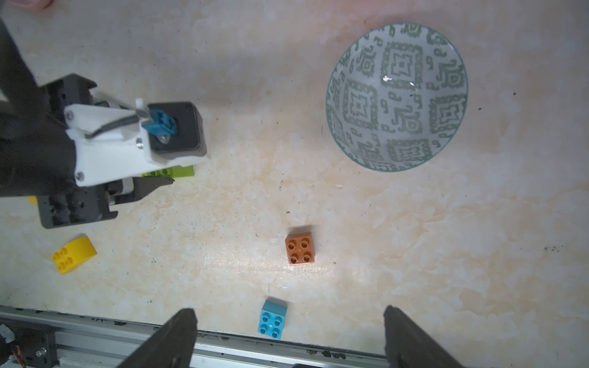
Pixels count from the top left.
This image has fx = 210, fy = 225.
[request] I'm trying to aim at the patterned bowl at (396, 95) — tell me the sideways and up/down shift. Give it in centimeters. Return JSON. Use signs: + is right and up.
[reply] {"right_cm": 10.6, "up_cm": 7.9}
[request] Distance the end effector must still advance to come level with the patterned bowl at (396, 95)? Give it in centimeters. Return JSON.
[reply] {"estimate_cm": 16.8}
